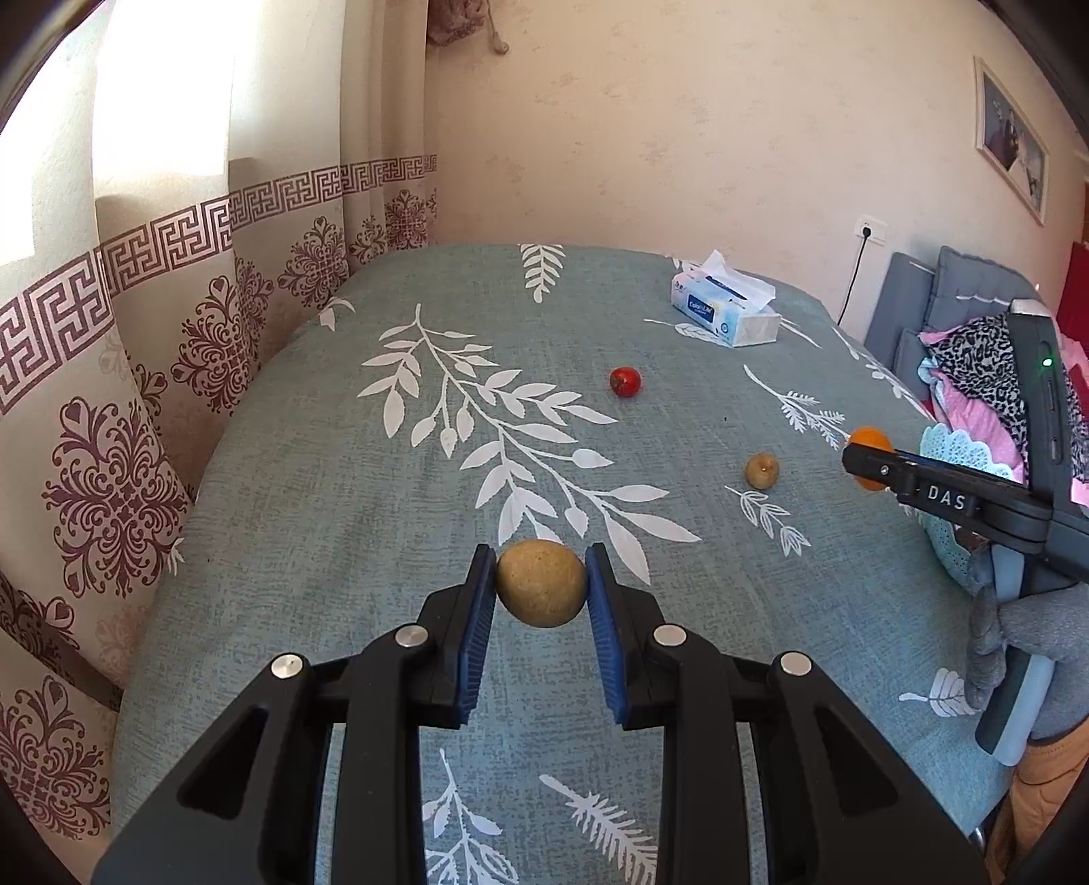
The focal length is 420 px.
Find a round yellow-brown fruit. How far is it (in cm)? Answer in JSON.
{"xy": [539, 583], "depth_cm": 11.2}
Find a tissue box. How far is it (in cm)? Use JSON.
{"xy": [722, 310], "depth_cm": 43.8}
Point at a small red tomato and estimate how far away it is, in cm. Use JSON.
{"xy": [625, 380], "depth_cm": 34.8}
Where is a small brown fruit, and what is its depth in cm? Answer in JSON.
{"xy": [763, 469], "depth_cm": 27.5}
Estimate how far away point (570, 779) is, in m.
0.142
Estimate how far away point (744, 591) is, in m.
0.218
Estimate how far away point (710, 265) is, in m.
0.495
